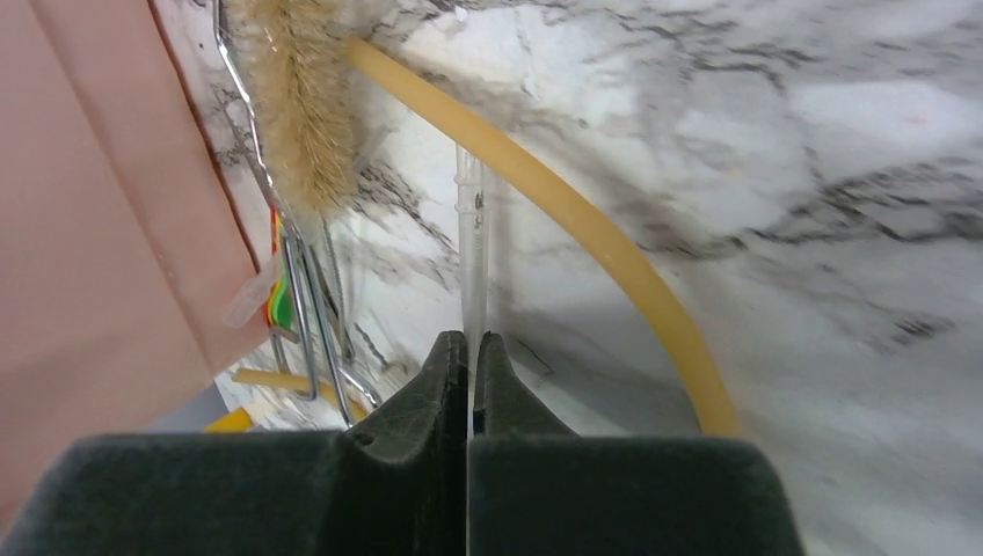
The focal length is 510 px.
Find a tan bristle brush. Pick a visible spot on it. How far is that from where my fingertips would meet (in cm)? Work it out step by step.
Where the fingertips would meet: pixel (476, 345), depth ≈ 14.9 cm
Tan bristle brush: pixel (291, 60), depth ≈ 12.9 cm
Ahead = object depth - fingertip depth = 12.9 - 14.9 = -2.0 cm
Right of the fingertips ≈ -4.7 cm
Down from the fingertips ≈ -7.6 cm
Straight-line distance = sqrt(ahead^2 + right^2 + down^2) = sqrt((-2.0)^2 + (-4.7)^2 + (-7.6)^2) = 9.2 cm
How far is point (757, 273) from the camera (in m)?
0.09
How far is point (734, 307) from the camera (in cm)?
9.8
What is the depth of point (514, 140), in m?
0.12
